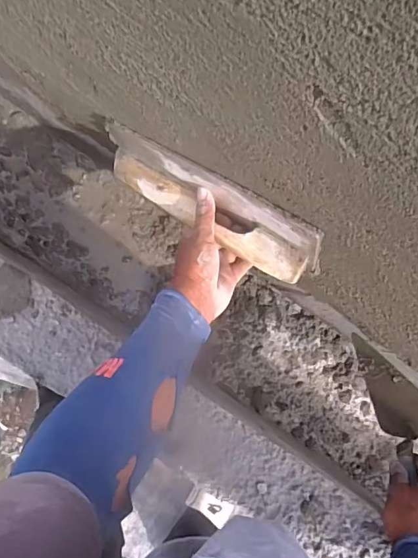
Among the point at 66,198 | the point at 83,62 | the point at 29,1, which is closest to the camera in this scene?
the point at 29,1

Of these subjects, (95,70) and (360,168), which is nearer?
(360,168)

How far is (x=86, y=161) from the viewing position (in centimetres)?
84.3

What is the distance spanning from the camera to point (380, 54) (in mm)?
211

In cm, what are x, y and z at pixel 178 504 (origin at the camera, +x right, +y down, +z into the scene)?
(-3.6, 26.1, 51.5)

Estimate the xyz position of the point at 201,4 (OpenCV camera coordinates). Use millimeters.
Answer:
(-4, -149, 251)

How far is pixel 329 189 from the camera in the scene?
1.177 ft

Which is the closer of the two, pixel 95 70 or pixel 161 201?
pixel 95 70

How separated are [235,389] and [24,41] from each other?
0.64 meters

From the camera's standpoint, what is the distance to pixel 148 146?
527 mm

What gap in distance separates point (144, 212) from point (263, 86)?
1.932ft

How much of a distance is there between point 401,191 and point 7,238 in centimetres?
71.6

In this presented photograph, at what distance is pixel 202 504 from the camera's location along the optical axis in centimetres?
52.3

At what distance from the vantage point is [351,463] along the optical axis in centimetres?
86.8

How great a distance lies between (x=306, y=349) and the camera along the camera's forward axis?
0.88 m

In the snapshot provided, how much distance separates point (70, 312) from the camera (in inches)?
21.04

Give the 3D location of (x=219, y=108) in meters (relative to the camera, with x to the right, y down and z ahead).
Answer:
(0.008, -0.131, 0.351)

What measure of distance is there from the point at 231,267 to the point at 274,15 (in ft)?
1.20

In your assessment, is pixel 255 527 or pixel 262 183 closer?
pixel 255 527

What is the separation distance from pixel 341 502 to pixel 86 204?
2.106 ft

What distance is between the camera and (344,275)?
534 millimetres

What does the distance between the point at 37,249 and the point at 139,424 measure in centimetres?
53.4

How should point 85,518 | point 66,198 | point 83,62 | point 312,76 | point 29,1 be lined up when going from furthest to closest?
point 66,198 > point 83,62 > point 29,1 > point 85,518 > point 312,76
